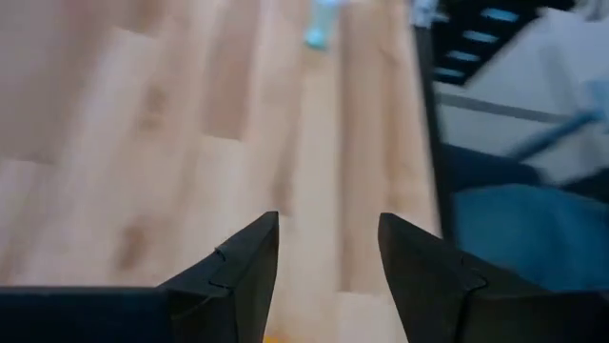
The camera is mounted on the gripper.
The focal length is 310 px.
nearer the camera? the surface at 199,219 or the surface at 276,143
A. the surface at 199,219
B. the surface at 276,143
A

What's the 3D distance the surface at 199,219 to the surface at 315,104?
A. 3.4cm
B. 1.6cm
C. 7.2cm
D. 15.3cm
D

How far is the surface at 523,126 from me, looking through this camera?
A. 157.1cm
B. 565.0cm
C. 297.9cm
A

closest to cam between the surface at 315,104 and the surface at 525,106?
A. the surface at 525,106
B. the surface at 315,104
B

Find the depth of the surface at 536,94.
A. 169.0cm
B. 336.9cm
A

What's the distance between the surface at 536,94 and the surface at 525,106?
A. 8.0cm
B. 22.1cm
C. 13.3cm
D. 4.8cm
C

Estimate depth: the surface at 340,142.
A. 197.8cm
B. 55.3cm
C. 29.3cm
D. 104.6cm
C

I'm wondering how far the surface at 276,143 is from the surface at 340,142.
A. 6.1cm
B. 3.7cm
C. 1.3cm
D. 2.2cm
A

